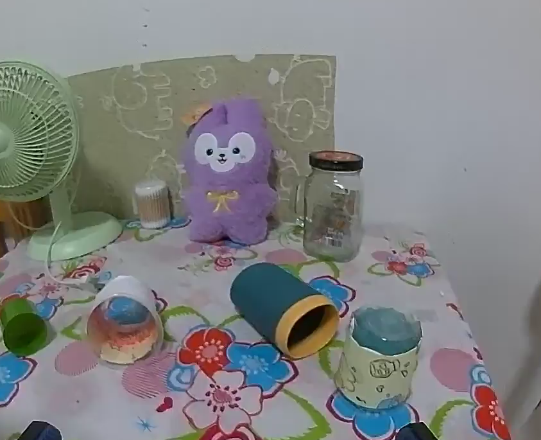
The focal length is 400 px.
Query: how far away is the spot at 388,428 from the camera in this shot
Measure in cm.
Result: Measured from the camera, the spot at 388,428 is 27 cm away.
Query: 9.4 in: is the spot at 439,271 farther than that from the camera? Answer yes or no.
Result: yes
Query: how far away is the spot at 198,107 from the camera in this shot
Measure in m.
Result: The estimated depth of the spot at 198,107 from the camera is 0.64 m.
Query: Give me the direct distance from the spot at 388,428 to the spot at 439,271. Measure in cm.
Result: The distance of the spot at 388,428 from the spot at 439,271 is about 30 cm.
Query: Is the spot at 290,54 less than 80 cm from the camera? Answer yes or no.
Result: yes
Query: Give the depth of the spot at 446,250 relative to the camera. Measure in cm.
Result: The spot at 446,250 is at a depth of 68 cm.
